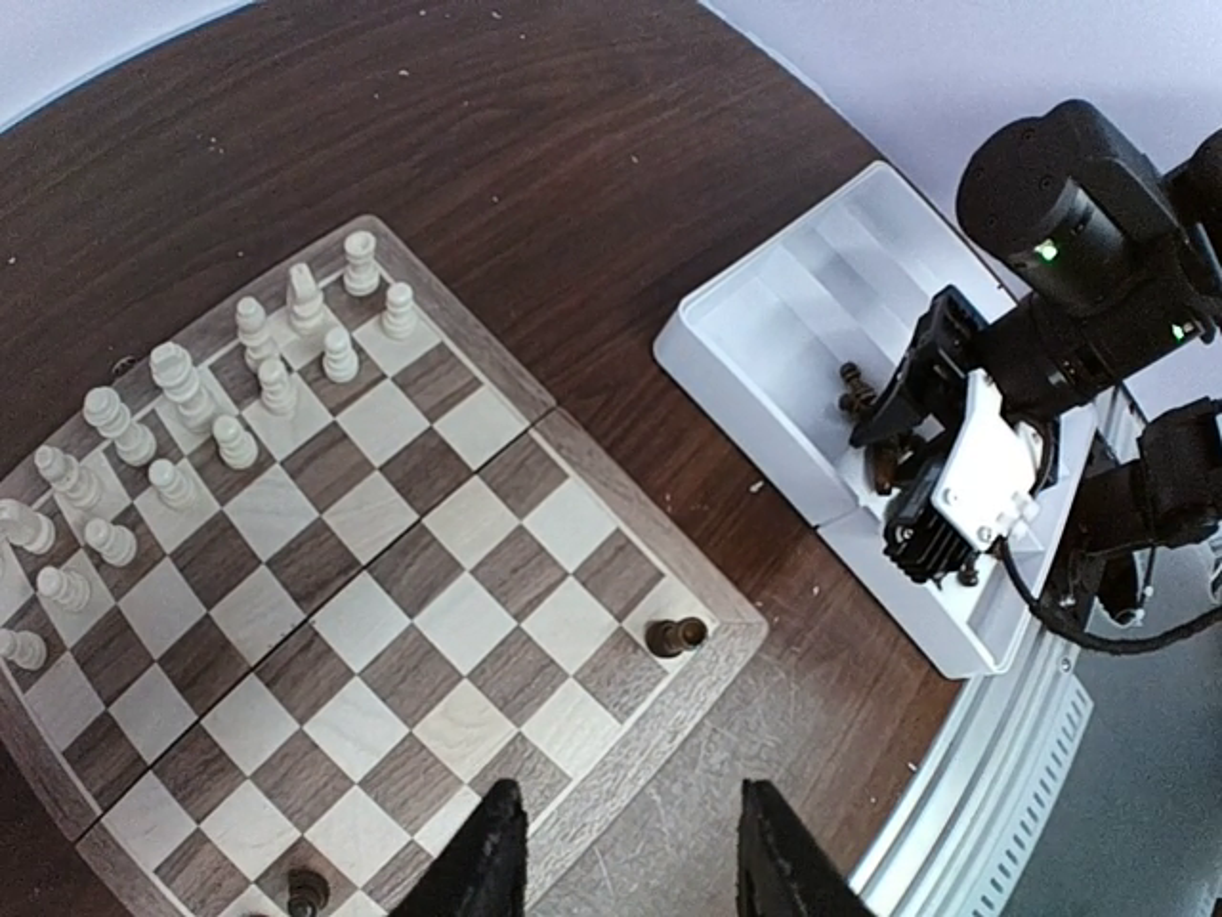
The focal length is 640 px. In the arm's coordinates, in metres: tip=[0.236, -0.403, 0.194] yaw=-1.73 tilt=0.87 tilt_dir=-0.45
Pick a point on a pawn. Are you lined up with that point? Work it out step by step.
Pawn: pixel (111, 539)
Spot straight below the gripper: (505, 761)
Offset right in the picture ≈ -0.163 m
Offset up in the picture ≈ 0.063 m
Picture right, in the arm's axes = (cos(yaw), sin(yaw)) = (cos(-1.73), sin(-1.73)) = (-0.159, -0.987)
Picture up, in the arm's axes = (-sin(yaw), cos(yaw)) = (0.987, -0.159)
Move = offset right × picture right + offset up × picture up = -0.163 × (-0.159, -0.987) + 0.063 × (0.987, -0.159) = (0.088, 0.151) m
Target = tip + move = (0.236, -0.403) + (0.088, 0.151) = (0.324, -0.252) m
Length of the move = √(0.088² + 0.151²) = 0.175 m
Lined up (within 0.02 m)? 0.175 ≥ 0.02, so no
